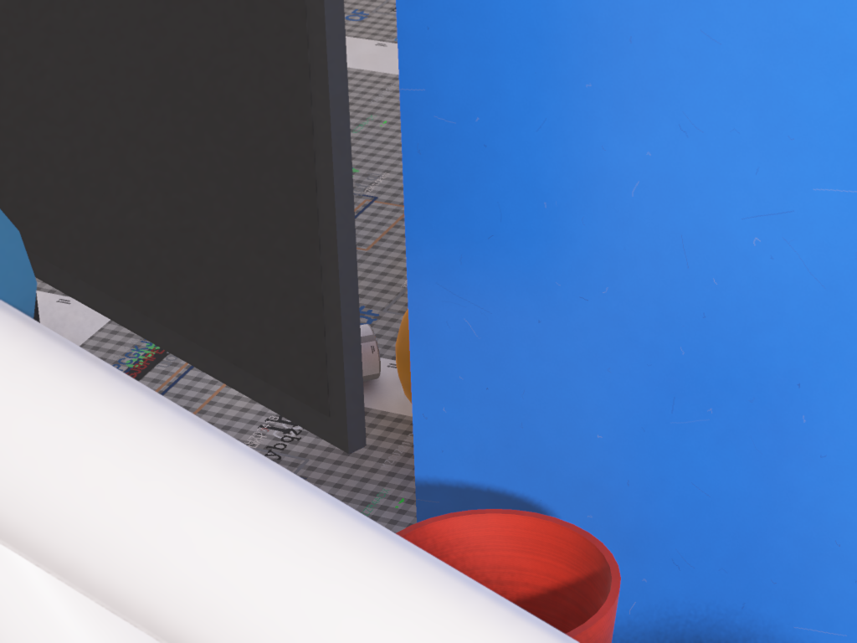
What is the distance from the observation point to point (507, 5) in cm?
84.6

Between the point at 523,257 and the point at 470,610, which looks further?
the point at 523,257

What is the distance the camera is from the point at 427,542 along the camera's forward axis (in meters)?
0.874

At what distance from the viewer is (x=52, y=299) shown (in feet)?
4.131

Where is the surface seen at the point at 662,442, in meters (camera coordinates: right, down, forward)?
(0.082, 0.043, 0.886)

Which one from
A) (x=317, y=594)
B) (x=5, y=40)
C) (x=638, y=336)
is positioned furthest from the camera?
(x=5, y=40)

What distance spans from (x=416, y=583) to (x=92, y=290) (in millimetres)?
400

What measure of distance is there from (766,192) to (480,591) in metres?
0.263

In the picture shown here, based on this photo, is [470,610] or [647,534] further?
[647,534]

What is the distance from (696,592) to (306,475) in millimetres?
249

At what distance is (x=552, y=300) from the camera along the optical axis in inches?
34.94

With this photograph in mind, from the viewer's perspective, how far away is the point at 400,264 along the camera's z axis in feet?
4.204

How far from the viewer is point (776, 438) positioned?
857 millimetres

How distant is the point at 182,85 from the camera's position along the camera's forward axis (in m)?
0.864

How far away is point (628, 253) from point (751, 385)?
62 millimetres

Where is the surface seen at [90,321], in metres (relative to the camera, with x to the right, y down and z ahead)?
(-0.166, 0.000, 1.237)

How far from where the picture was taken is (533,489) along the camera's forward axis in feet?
3.051

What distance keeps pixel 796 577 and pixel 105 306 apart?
0.280m

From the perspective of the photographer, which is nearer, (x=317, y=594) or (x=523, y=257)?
(x=317, y=594)

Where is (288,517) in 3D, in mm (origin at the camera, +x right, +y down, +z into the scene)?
(-33, 46, 593)

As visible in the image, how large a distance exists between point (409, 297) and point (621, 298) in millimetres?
92

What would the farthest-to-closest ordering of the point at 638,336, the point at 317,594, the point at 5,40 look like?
the point at 5,40 → the point at 638,336 → the point at 317,594

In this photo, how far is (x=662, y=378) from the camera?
2.868ft
